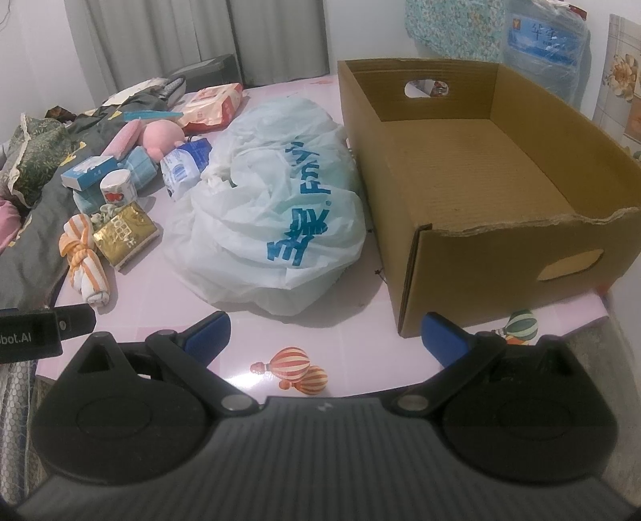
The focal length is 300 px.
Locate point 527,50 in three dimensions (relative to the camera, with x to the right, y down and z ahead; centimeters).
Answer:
(52.6, -51.4, 51.7)

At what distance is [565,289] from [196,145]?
472 millimetres

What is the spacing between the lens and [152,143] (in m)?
0.401

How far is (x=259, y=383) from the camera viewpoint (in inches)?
7.70

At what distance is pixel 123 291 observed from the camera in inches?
10.27

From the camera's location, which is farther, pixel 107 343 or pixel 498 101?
pixel 498 101

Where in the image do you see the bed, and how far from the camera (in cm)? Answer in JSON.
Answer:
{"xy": [353, 352], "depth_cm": 20.7}

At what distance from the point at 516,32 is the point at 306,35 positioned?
184.8 centimetres

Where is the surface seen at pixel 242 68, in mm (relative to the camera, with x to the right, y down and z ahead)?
(-683, -1464, 2069)

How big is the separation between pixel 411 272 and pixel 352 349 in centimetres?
8.8

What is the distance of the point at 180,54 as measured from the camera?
1.892 m

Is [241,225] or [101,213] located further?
[101,213]

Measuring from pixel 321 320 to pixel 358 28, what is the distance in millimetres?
2164

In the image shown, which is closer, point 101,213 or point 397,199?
point 397,199

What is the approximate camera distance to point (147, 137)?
1.317 ft

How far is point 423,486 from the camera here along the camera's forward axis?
35 millimetres

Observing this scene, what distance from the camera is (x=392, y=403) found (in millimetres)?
59

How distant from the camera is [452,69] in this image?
0.373 metres
